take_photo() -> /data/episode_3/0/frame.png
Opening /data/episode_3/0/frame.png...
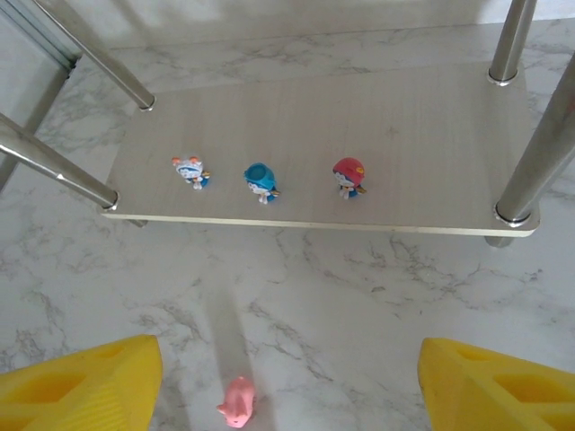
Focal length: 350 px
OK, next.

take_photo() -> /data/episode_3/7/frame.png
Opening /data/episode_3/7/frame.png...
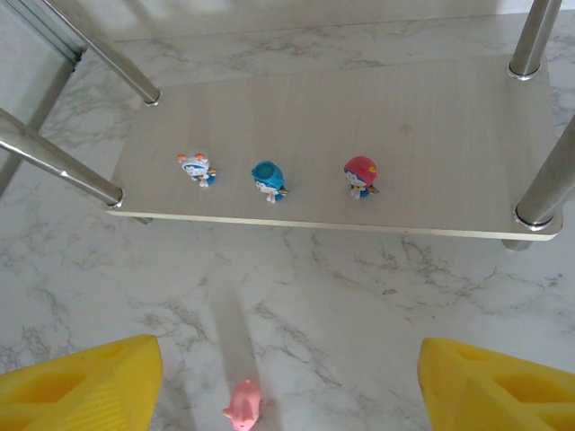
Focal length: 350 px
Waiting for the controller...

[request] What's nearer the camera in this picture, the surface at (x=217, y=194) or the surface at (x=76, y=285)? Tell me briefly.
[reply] Going with the surface at (x=217, y=194).
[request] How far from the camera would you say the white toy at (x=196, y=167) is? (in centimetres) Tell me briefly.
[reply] I'd say 38.5cm.
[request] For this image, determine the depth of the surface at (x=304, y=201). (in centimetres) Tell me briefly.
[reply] The camera is 36.8cm from the surface at (x=304, y=201).
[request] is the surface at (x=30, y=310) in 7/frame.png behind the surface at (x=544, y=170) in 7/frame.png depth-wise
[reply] yep
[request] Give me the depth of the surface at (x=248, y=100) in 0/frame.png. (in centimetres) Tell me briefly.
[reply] Its depth is about 46.2cm.
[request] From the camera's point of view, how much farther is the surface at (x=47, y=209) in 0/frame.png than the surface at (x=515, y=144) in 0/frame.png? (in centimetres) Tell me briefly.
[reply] 25.4cm behind.
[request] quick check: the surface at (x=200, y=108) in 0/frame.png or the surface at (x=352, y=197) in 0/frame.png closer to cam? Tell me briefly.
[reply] The nearer one is the surface at (x=352, y=197) in 0/frame.png.
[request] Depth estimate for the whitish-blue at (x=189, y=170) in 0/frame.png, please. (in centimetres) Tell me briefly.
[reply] About 39.8cm.
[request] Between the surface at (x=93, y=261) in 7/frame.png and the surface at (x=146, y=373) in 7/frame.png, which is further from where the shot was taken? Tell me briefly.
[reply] The surface at (x=93, y=261) in 7/frame.png sits farther back.
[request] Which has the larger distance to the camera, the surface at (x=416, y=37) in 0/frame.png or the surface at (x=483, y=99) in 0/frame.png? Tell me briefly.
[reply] That would be the surface at (x=416, y=37) in 0/frame.png.
